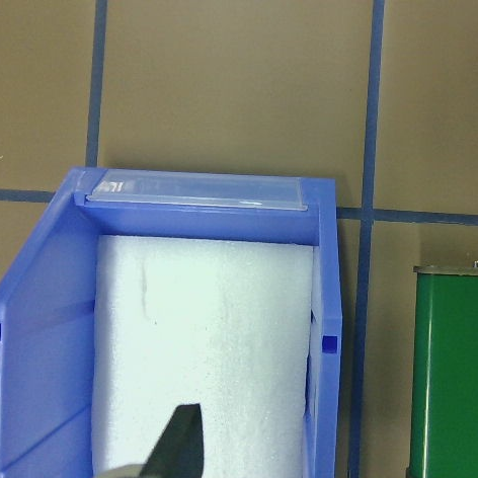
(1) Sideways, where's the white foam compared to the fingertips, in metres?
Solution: left: 0.096
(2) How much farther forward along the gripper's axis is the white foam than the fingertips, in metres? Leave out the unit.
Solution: 0.211
